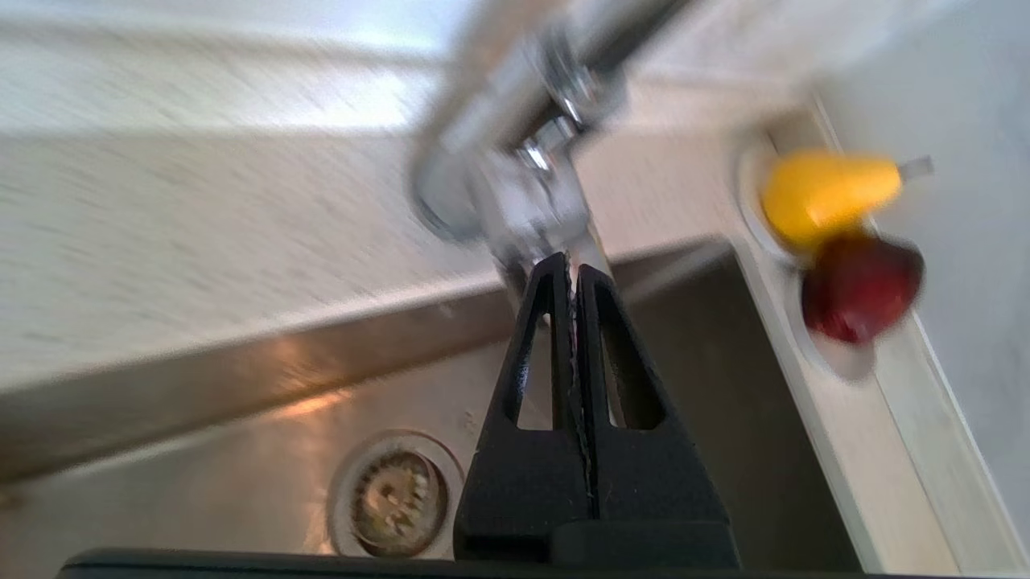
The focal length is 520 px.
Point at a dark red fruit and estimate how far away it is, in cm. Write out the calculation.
Location: (863, 278)
Edge pixels: (847, 341), (873, 237)
Apparent size = √((873 - 847)² + (341 - 237)²) = 107 px
Physical size ≈ 8.1 cm
Depth = focal length · physical size / apparent size = 520 · 8.1 / 107 = 39.4 cm
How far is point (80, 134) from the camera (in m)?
0.196
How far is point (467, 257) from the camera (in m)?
0.278
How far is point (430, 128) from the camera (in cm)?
28.3
